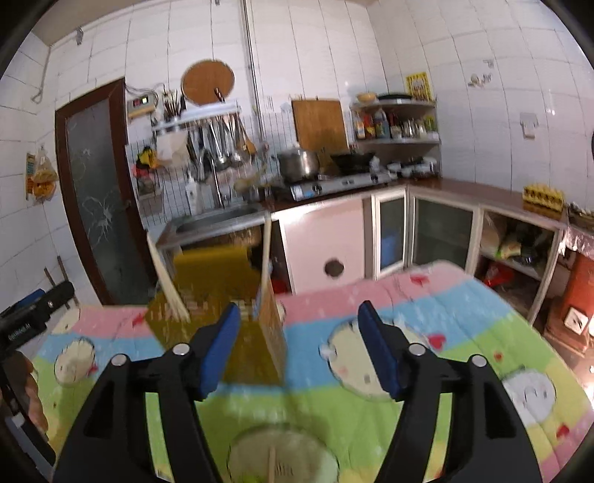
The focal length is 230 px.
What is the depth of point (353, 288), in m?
0.413
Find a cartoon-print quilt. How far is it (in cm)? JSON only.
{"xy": [329, 425], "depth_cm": 19.0}
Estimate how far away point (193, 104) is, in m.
1.194
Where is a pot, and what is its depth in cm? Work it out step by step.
Pixel: (297, 165)
Endpoints: (279, 169), (318, 159)
Span in the image = sqrt((318 - 279)^2 + (169 - 159)^2) = 40 px
True span: about 23.5 cm
Depth = focal length * true span / span in the image = 230 * 23.5 / 40 = 135.1 cm
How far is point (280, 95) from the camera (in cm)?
142.5
